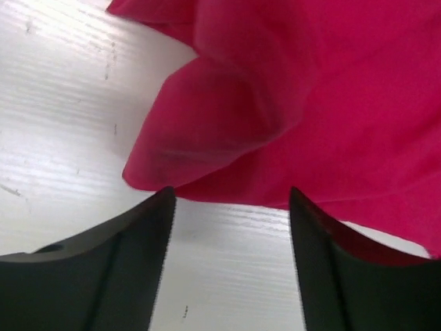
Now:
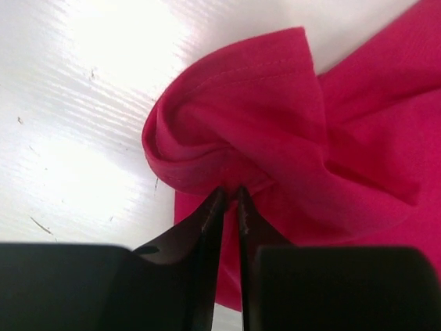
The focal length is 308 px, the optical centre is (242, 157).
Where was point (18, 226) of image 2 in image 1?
out of view
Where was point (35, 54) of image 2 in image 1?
out of view
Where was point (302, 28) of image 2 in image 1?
out of view
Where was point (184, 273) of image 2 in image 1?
on the gripper
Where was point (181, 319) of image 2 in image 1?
on the gripper
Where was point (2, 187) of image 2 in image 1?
out of view
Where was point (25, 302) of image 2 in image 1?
on the gripper
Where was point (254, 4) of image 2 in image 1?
out of view
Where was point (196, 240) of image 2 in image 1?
on the gripper
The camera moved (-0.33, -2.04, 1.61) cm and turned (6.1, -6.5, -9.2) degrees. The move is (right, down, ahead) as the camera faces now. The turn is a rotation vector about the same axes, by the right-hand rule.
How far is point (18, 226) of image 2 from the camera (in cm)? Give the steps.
Same point in image 1: out of view, so can't triangulate
Depth by eye: about 16.6 cm
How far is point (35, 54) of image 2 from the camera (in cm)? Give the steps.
Same point in image 1: out of view, so can't triangulate
Depth by eye: about 14.4 cm
